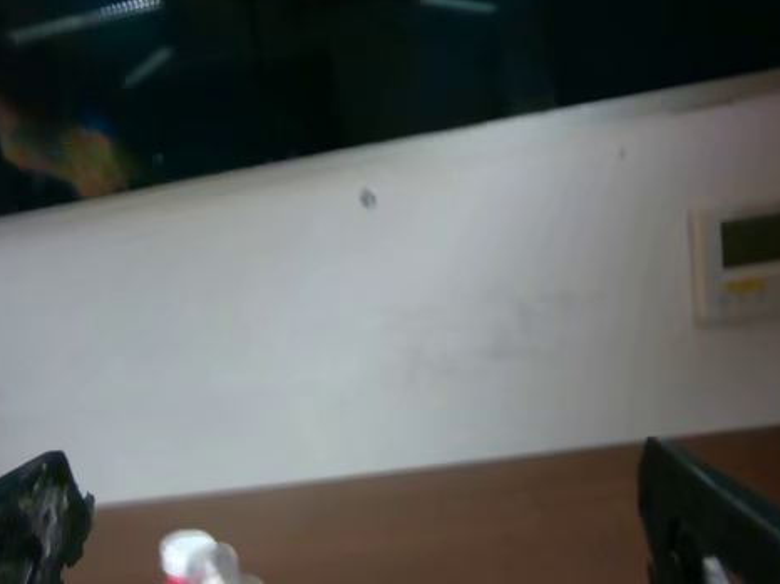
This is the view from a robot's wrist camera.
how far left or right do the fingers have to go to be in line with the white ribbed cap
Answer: 9.6 centimeters to the left
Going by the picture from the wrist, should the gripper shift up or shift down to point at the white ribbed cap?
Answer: Down
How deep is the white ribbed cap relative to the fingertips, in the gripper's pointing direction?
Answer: 16.9 centimeters
